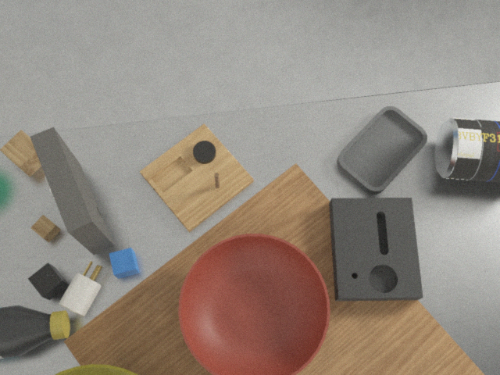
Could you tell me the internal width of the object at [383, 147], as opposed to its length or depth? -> 6.1 cm
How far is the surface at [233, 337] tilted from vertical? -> 87 degrees
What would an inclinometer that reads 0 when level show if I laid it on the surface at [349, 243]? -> 0 degrees
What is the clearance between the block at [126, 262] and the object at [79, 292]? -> 1.2 cm
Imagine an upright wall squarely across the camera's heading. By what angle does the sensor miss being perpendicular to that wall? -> 19 degrees
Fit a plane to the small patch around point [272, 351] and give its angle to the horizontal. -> 29 degrees
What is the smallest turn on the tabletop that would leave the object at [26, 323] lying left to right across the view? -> 8 degrees
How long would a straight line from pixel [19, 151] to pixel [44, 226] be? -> 9.6 cm
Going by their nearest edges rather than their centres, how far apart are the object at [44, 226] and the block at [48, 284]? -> 3.1 cm
